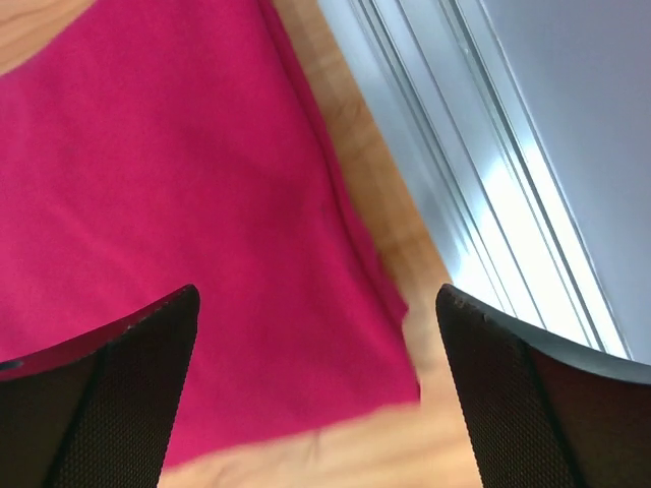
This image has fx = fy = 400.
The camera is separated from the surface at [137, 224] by 0.207 m.
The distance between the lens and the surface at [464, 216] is 0.182 m.
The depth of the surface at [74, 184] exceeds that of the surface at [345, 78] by 0.030 m.
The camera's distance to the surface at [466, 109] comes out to 0.172 m.
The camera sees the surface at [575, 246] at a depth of 0.176 m.
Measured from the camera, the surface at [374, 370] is 0.195 m away.
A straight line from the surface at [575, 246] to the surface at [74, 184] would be 0.251 m long.
